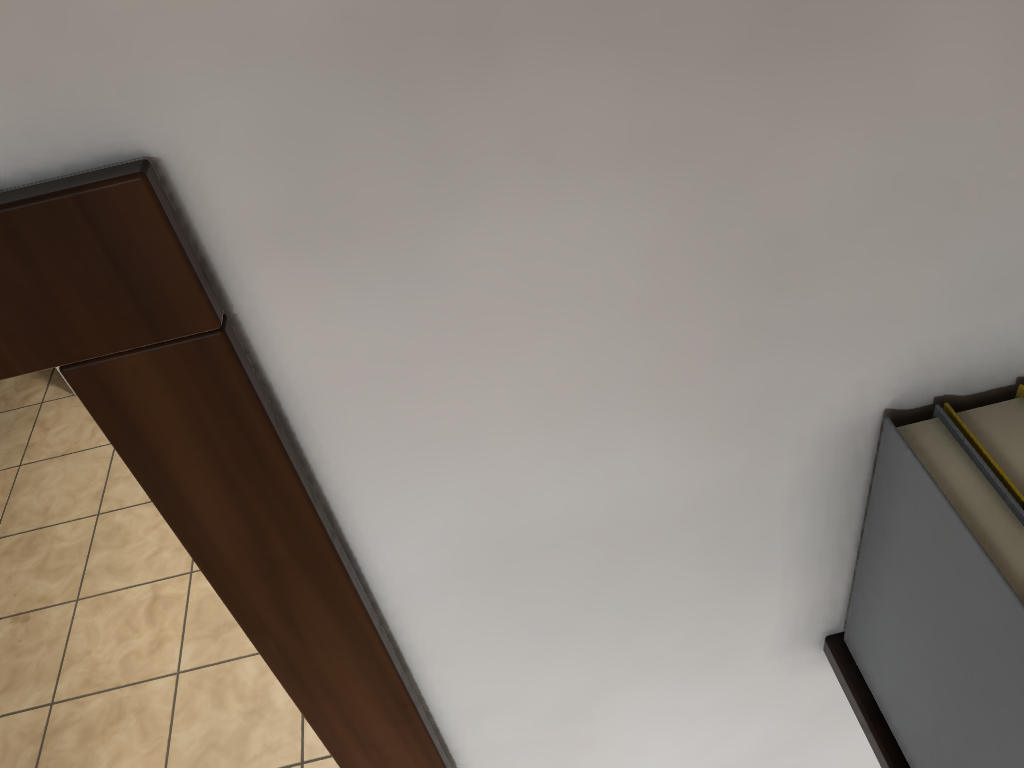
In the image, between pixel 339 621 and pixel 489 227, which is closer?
pixel 489 227

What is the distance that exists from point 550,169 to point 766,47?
0.262ft

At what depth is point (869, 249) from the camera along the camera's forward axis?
1.126 feet

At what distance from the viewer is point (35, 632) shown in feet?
9.08

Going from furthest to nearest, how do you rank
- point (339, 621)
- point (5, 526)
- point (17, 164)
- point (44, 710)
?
point (5, 526)
point (44, 710)
point (339, 621)
point (17, 164)

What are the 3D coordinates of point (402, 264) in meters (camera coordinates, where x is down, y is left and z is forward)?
(-0.043, 0.040, 0.311)

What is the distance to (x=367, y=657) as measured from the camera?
45.1 centimetres

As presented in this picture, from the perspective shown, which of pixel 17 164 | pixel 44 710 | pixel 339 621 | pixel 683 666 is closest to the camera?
pixel 17 164

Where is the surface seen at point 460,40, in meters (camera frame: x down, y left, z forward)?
(-0.105, 0.016, 0.262)

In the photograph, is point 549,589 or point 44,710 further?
point 44,710

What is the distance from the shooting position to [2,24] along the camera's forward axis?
0.781ft

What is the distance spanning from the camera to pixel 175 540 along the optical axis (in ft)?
9.70

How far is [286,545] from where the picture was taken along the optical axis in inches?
15.05

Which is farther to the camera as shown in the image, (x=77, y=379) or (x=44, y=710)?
(x=44, y=710)

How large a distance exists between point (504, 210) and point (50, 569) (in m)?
3.17

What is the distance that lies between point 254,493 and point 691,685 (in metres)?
0.34

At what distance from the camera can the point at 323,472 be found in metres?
0.37

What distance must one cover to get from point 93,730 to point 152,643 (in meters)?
0.28

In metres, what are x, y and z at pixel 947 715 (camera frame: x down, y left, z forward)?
(0.159, -0.209, 0.413)

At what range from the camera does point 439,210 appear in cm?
29.9

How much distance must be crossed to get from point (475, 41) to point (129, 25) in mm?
99

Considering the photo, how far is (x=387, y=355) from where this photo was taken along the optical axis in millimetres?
337

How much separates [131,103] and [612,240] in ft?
0.55
